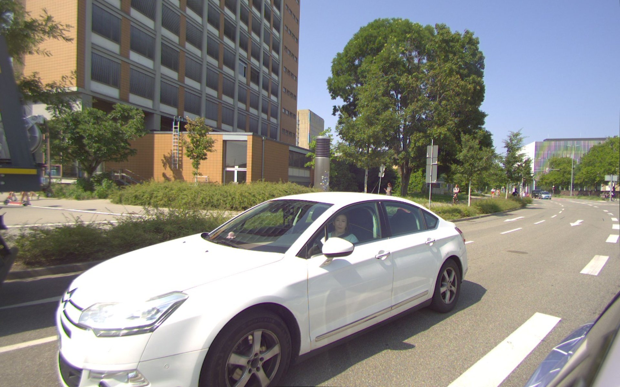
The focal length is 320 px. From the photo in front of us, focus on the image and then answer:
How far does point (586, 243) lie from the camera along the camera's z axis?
371 inches

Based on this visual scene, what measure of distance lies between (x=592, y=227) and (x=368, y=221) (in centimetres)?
1562

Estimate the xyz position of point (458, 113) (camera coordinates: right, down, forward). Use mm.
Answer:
(16433, -7936, 34593)

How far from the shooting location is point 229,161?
26.1 metres

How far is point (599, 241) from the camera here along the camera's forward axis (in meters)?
9.76

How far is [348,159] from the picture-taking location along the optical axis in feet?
43.3

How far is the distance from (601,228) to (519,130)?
1812 centimetres

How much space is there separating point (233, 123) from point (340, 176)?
16.1 m

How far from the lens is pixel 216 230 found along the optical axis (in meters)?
3.69

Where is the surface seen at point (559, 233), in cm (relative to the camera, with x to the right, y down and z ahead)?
(929, 153, 1174)

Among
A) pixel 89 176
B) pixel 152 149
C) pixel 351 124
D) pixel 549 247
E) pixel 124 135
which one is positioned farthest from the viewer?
pixel 152 149

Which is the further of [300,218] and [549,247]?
[549,247]

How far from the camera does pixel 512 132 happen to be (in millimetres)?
29468

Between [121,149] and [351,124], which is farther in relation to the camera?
[121,149]

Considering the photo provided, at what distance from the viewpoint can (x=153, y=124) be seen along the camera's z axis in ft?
99.5

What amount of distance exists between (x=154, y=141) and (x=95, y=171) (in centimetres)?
667

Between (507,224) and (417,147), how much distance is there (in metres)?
15.5

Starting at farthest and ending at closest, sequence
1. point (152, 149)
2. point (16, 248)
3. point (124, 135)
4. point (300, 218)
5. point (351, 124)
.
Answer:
point (152, 149), point (124, 135), point (351, 124), point (16, 248), point (300, 218)

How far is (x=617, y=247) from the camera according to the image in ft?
28.3

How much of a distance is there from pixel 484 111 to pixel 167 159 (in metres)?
28.4

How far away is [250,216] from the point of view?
382cm

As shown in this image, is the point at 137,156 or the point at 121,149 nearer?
the point at 121,149

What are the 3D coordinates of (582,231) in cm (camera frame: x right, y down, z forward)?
(1051, 154, 1219)
